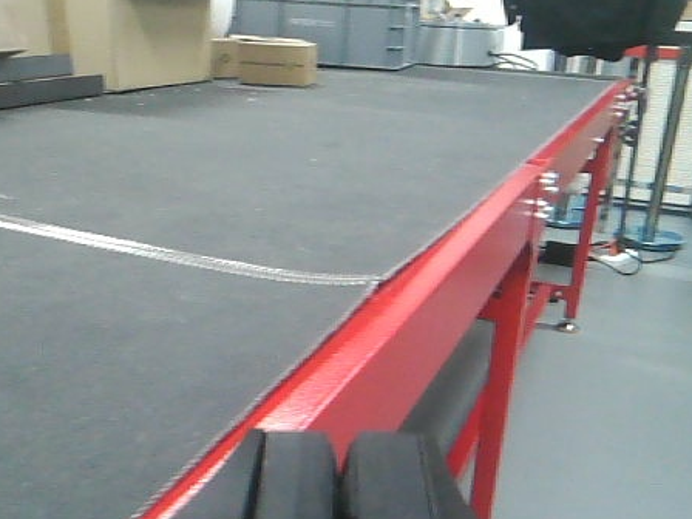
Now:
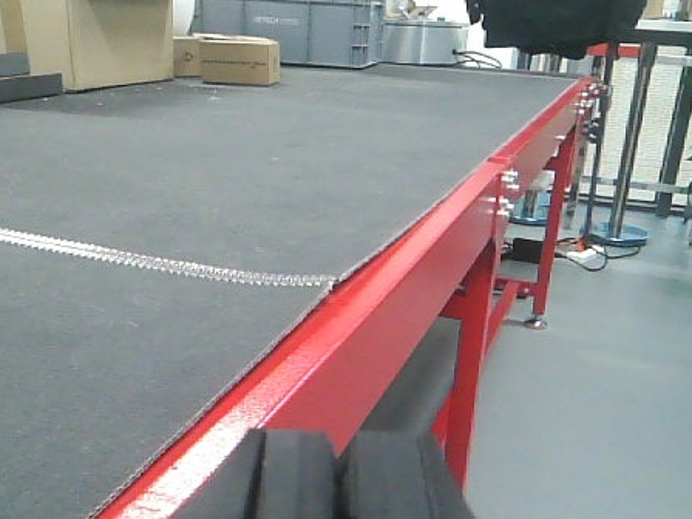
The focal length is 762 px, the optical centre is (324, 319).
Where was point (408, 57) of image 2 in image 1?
[444, 59]
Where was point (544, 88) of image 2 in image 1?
[581, 90]
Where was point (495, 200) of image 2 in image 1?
[533, 202]
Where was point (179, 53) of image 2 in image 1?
[218, 54]
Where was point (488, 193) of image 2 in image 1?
[527, 195]
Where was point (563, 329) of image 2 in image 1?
[596, 334]
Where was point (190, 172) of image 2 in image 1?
[231, 172]
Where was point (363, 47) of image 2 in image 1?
[399, 48]
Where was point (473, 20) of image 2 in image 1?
[509, 22]
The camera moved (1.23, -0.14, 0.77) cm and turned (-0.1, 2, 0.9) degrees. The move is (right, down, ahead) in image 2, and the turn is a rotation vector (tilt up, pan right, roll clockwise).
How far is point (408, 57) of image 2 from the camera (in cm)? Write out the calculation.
Match in image 1: (444, 59)
Lens distortion: small
With the camera's turn undone = (444, 59) rotated by (0.1, -2, -0.9) degrees = (413, 57)
Parallax in x = 413 - 408 = 5 px, too small to triangulate
Depth by eye ~ 290.5 cm
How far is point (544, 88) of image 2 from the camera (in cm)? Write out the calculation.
Match in image 1: (581, 90)
Lens distortion: small
With the camera's turn undone = (581, 90) rotated by (0.1, -2, -0.9) degrees = (548, 87)
Parallax in x = 548 - 544 = 4 px, too small to triangulate
Depth by eye ~ 220.6 cm
